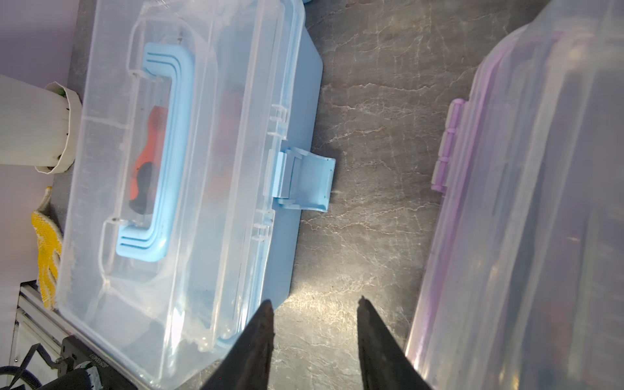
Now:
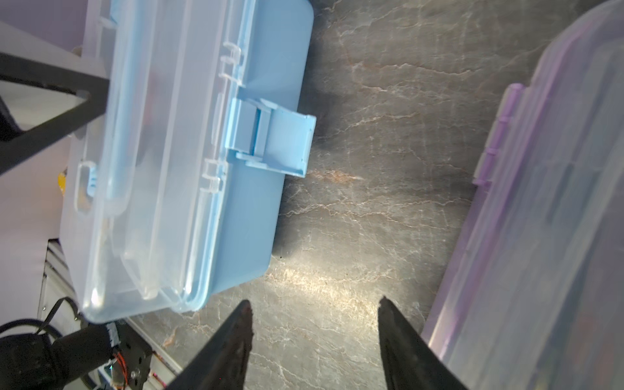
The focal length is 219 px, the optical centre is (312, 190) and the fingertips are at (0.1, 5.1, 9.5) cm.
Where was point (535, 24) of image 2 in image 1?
[475, 44]
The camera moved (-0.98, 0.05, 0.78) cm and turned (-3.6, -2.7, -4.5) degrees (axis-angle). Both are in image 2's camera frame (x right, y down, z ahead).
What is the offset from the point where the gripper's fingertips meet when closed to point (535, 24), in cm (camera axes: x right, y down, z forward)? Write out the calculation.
In image 1: (475, 44)
Lens distortion: small, but non-square pixels can throw off triangulation
Depth ≈ 15.9 cm
Right of the camera ≈ 16.3 cm
Down from the camera ≈ -11.3 cm
From the fingertips = (right, down, depth) - fingertips = (16.3, -11.3, 15.9) - (0.1, 5.1, 9.5) = (16.2, -16.4, 6.4) cm
Is that point where the fingertips would close? no
